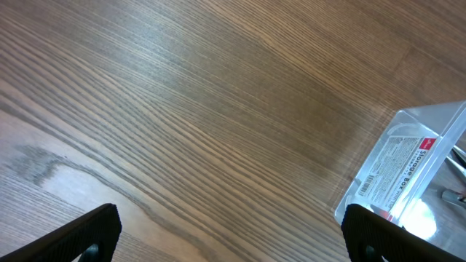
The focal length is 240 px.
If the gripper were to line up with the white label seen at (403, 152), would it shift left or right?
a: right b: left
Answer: a
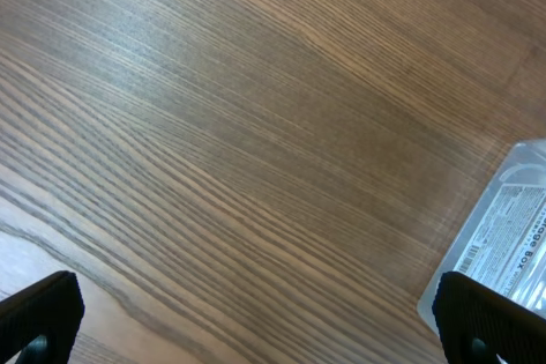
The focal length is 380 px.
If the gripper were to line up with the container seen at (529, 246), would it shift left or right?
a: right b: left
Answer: a
